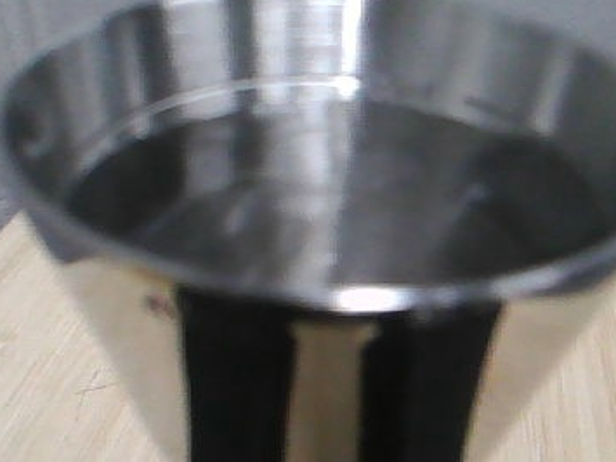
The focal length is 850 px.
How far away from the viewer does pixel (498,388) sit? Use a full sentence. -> The camera sees pixel (498,388) at a depth of 6 centimetres.
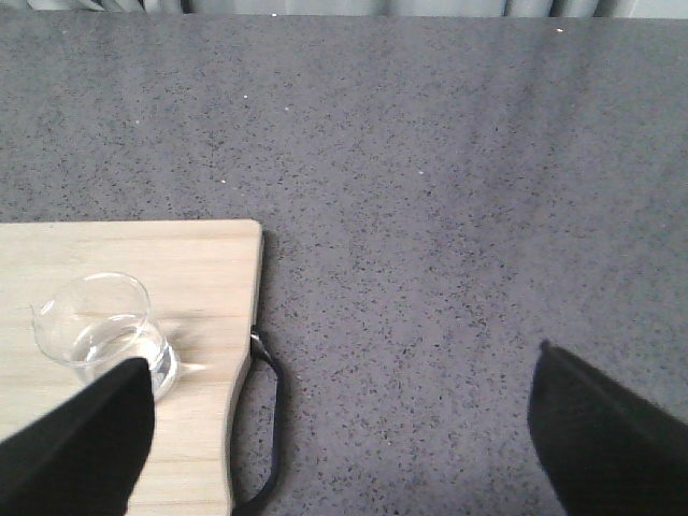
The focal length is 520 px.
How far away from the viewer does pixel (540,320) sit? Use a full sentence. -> The camera sees pixel (540,320) at a depth of 33 centimetres.
